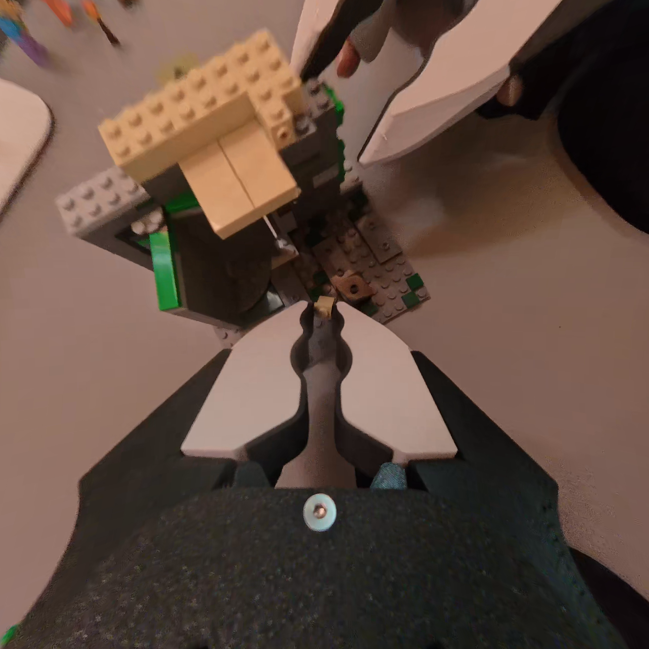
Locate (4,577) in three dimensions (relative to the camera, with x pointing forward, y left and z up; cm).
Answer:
(16.9, 19.8, -15.7)

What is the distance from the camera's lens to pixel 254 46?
0.293 ft

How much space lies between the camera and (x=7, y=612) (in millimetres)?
166

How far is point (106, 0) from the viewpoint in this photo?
222 millimetres

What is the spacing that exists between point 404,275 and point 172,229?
0.128m

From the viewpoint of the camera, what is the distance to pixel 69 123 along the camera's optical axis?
21.0 cm

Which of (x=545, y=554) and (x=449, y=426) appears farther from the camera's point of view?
(x=449, y=426)

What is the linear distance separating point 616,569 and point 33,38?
0.536 m

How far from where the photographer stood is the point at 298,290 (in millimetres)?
172

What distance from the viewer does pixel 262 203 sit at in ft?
0.308

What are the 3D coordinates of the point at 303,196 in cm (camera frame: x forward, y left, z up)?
(14.9, 1.1, 7.0)

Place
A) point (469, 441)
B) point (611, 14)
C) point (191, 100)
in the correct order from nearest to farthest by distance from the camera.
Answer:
point (469, 441)
point (191, 100)
point (611, 14)

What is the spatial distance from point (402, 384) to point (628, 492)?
0.171 meters

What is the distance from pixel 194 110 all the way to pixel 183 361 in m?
0.139

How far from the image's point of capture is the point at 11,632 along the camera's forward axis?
0.161 meters

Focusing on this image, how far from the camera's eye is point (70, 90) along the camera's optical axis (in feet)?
0.700

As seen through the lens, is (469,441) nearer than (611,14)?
Yes

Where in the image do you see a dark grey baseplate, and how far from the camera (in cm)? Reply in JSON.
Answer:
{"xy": [389, 270], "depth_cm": 17.2}
